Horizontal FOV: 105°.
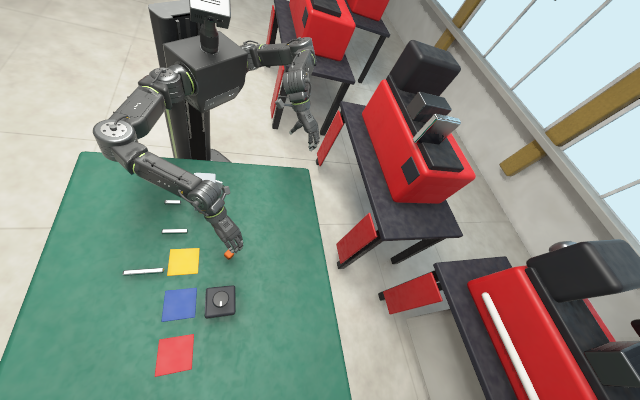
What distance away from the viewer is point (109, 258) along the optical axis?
2.813 ft

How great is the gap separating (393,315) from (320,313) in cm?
115.2

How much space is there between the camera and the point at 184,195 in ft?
2.302

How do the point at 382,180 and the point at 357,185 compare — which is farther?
the point at 357,185

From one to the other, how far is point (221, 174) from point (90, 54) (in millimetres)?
2220

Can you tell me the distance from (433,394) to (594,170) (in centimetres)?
251.2

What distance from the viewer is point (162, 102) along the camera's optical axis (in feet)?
2.733

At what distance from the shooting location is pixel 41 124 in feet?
5.746

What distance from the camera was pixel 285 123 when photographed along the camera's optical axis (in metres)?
2.603

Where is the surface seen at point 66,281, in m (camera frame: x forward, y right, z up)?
(0.788, -0.805, -0.259)

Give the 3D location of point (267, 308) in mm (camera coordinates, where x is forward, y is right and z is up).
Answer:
(945, -200, -413)

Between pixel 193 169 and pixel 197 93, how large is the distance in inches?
13.46

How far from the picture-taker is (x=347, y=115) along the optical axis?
184.9 cm

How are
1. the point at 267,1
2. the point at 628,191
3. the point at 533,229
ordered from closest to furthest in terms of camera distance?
1. the point at 628,191
2. the point at 533,229
3. the point at 267,1

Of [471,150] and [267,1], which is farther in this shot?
[267,1]

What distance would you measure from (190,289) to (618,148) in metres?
3.460

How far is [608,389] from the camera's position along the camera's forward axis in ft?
2.971

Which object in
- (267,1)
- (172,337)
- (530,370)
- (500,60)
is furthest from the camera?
(267,1)

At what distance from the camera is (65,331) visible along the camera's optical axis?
73.0cm

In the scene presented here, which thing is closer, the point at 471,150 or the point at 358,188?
the point at 358,188

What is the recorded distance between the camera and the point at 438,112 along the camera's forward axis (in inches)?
54.72

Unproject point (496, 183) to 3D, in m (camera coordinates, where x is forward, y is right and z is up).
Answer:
(3.218, 2.288, 0.214)

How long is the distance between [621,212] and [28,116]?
4764 millimetres
